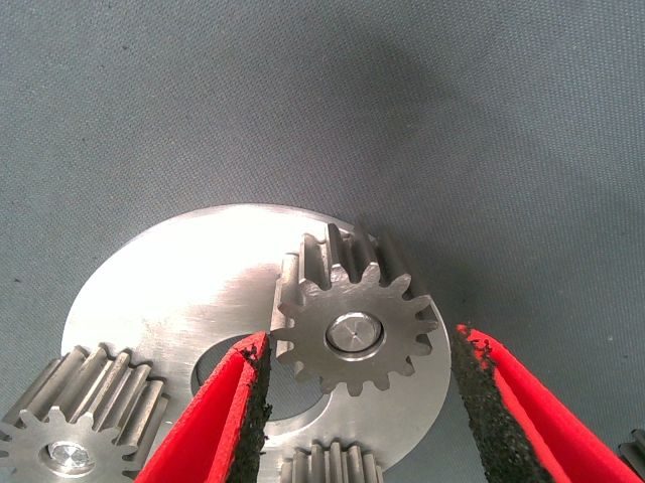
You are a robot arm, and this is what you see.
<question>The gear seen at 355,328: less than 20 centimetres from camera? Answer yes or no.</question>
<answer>yes</answer>
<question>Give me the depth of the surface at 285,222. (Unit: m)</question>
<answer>~0.116 metres</answer>
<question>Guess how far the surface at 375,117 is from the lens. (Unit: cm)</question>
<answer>~11.0 centimetres</answer>
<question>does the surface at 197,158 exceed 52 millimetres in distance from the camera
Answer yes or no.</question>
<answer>yes</answer>
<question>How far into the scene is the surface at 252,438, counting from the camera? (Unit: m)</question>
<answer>~0.073 metres</answer>
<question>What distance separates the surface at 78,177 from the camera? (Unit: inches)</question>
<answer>~4.4 inches</answer>
